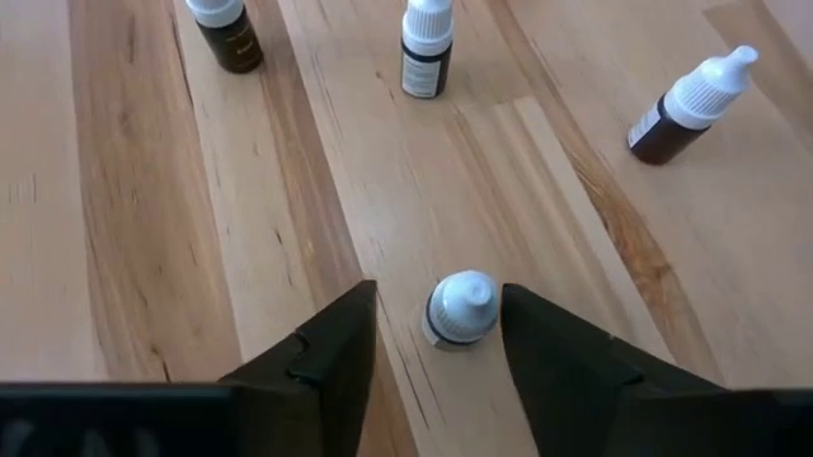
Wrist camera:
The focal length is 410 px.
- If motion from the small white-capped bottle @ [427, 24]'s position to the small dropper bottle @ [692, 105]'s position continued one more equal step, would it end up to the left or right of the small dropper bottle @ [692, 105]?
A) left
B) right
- B) right
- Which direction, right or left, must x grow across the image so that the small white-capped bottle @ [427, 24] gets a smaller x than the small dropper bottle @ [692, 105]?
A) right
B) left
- A) right
